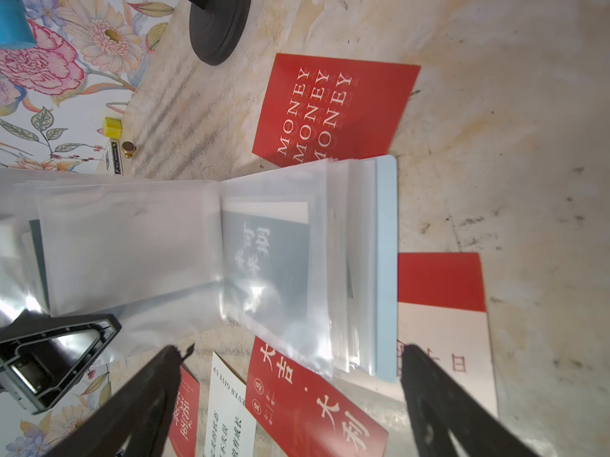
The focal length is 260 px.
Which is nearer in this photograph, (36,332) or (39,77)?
(36,332)

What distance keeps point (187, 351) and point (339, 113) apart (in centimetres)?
37.1

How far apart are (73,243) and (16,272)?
0.06 meters

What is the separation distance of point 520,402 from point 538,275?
0.06 m

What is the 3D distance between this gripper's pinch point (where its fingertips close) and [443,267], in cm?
11.3

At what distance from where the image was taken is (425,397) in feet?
0.28

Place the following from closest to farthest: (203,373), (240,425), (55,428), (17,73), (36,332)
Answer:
(36,332) < (240,425) < (203,373) < (17,73) < (55,428)

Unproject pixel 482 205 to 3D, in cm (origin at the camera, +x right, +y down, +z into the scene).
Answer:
(9.8, -1.3, 14.8)

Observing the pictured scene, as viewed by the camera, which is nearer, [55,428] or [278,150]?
[278,150]

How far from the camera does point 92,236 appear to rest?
0.18m

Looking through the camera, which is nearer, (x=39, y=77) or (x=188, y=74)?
(x=188, y=74)

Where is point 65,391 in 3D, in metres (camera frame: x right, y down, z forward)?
(-0.183, 0.116, 0.187)

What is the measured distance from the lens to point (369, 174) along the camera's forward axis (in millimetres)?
183

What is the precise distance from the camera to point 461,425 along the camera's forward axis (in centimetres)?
7.0

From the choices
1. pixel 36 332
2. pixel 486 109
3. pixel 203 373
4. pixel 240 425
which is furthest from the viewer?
pixel 203 373

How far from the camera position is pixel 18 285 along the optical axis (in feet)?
0.61

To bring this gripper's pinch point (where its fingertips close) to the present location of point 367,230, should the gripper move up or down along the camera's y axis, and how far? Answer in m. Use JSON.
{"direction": "up", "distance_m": 0.046}

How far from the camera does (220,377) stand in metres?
0.32

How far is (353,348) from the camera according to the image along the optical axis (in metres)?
0.19

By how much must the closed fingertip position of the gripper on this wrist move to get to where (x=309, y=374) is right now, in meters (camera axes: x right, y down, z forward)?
(0.008, 0.073, 0.134)

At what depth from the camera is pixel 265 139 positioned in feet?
0.84

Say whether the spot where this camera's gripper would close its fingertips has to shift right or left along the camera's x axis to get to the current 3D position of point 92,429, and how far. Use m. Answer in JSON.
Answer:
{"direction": "left", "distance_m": 0.045}

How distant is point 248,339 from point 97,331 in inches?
5.63

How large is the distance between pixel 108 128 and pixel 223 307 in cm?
53.3

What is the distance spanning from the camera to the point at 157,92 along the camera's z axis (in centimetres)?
42.5

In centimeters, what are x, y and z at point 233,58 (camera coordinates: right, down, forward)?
(-8.4, -18.4, 28.6)

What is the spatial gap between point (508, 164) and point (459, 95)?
4.6 centimetres
